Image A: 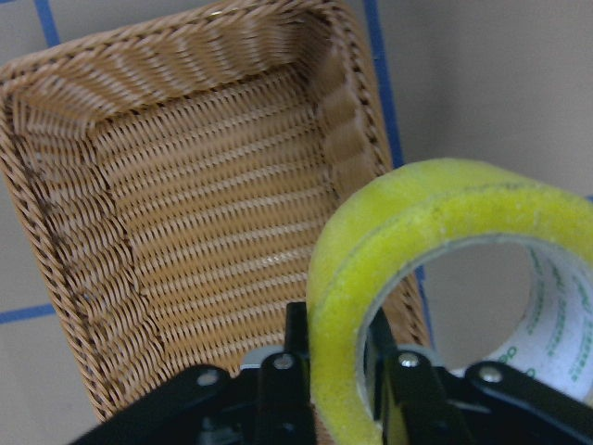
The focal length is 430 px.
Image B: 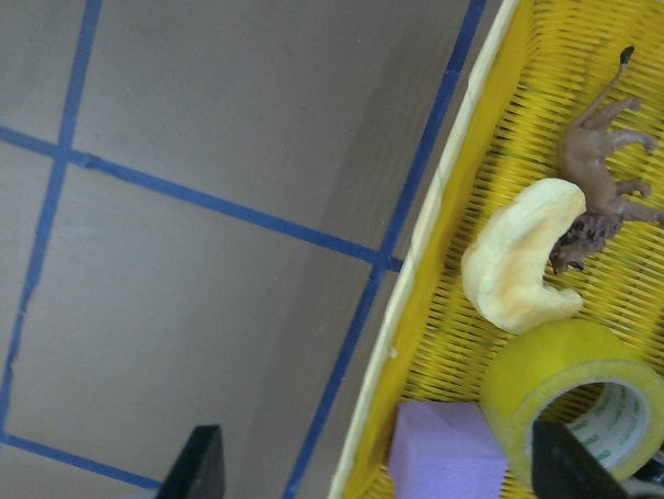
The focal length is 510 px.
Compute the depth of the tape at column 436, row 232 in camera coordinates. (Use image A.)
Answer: roughly 12.0 cm
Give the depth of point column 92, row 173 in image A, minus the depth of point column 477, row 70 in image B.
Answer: 5.4 cm
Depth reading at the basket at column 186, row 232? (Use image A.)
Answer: roughly 34.9 cm
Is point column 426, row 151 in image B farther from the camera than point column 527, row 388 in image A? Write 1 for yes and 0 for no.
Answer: 1
